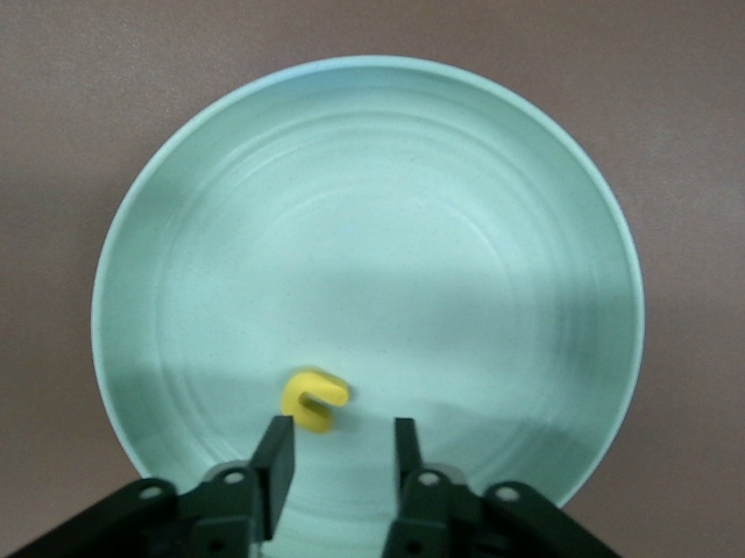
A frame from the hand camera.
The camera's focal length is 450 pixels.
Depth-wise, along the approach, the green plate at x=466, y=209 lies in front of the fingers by 0.020 m.
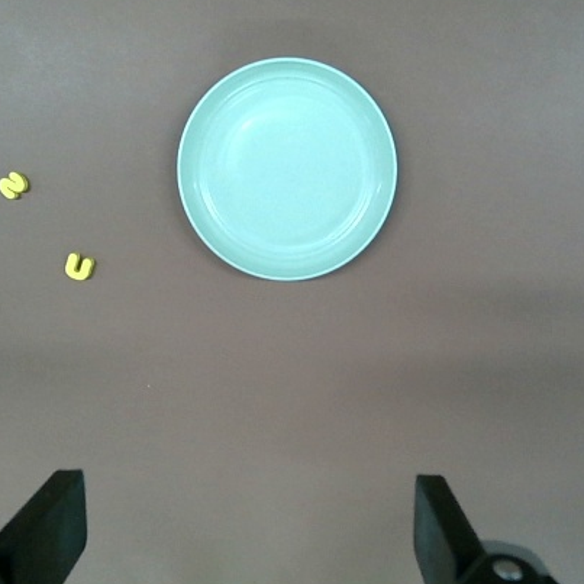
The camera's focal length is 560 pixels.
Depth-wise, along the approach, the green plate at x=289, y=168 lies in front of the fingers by 0.380 m.
